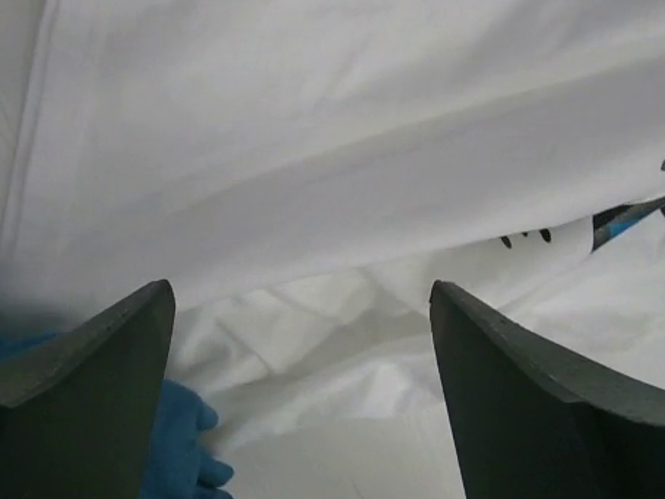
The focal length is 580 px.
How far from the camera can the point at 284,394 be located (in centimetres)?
30.7

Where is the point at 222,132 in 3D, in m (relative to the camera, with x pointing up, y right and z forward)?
(0.053, -0.050, 0.256)

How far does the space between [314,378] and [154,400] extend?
176mm

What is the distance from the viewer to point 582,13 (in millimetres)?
264

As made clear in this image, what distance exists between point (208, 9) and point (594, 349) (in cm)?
28.4

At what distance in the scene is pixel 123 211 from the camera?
26.3 centimetres

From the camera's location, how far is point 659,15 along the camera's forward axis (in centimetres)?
27.1

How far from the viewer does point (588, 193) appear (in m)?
0.270

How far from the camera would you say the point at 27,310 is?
275 mm

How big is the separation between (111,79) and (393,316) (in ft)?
0.577

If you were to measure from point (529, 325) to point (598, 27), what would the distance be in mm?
162

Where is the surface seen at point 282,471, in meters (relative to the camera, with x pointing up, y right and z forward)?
(-0.136, -0.031, 0.356)

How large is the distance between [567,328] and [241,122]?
0.222 metres

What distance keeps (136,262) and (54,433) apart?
201 millimetres

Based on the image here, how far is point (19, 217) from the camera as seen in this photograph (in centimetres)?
25.5

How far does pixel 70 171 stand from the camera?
251 mm

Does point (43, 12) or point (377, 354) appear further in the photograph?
point (377, 354)

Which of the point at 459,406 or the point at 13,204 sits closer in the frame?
the point at 459,406

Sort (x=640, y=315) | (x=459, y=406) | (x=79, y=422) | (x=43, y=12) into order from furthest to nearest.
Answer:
(x=640, y=315) → (x=43, y=12) → (x=459, y=406) → (x=79, y=422)

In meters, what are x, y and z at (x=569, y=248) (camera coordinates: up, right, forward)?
(0.001, 0.110, 0.270)

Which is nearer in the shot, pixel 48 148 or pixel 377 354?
pixel 48 148

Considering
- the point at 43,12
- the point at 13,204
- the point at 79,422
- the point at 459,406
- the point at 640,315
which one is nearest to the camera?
the point at 79,422

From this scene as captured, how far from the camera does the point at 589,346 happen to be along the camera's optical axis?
1.133 feet
